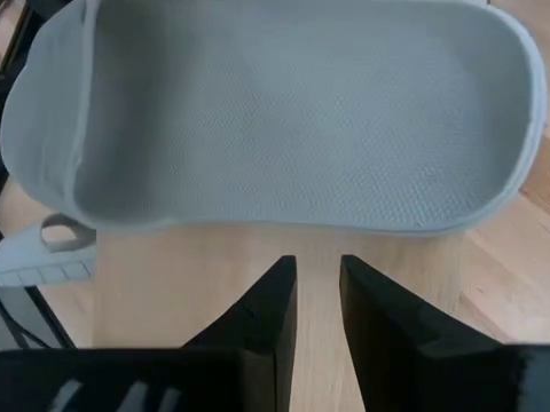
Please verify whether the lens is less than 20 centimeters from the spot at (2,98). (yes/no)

no

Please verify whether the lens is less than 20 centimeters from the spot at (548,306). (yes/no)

no

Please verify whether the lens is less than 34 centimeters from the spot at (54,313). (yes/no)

no

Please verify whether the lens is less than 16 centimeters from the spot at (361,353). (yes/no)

yes

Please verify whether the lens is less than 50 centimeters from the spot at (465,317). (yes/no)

yes

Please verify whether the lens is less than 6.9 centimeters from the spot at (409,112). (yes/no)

no

